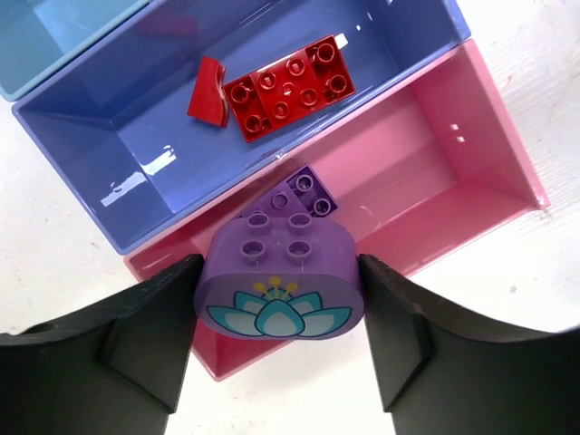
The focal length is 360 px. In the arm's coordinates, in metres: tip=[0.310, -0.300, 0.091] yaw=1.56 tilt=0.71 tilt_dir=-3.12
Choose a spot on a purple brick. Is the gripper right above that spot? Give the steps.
Purple brick: pixel (281, 275)
Spot straight below the gripper: (278, 261)
Gap right in the image ≈ 0.003 m
Gap up in the image ≈ 0.003 m
Image right, in the arm's axes = (cos(yaw), sin(yaw)) = (cos(1.56), sin(1.56)) = (0.011, 1.000)
Image up, in the arm's axes = (-sin(yaw), cos(yaw)) = (-1.000, 0.011)
Move = gap right × image right + gap up × image up = 0.003 × (0.011, 1.000) + 0.003 × (-1.000, 0.011) = (-0.003, 0.003) m
Goal = tip + move = (0.310, -0.300) + (-0.003, 0.003) = (0.307, -0.297) m
Length of the move = √((-0.003)² + 0.003²) = 0.004 m
Lined up (within 0.02 m)? 0.004 < 0.02, so yes
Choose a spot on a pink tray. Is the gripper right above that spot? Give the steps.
Pink tray: pixel (426, 169)
Spot straight below the gripper: (278, 261)
Gap right in the image ≈ 0.084 m
Gap up in the image ≈ 0.035 m
Image right, in the arm's axes = (cos(yaw), sin(yaw)) = (cos(1.56), sin(1.56)) = (0.011, 1.000)
Image up, in the arm's axes = (-sin(yaw), cos(yaw)) = (-1.000, 0.011)
Move = gap right × image right + gap up × image up = 0.084 × (0.011, 1.000) + 0.035 × (-1.000, 0.011) = (-0.034, 0.084) m
Goal = tip + move = (0.310, -0.300) + (-0.034, 0.084) = (0.276, -0.216) m
Length of the move = √((-0.034)² + 0.084²) = 0.091 m
Lined up (within 0.02 m)? 0.091 ≥ 0.02, so no
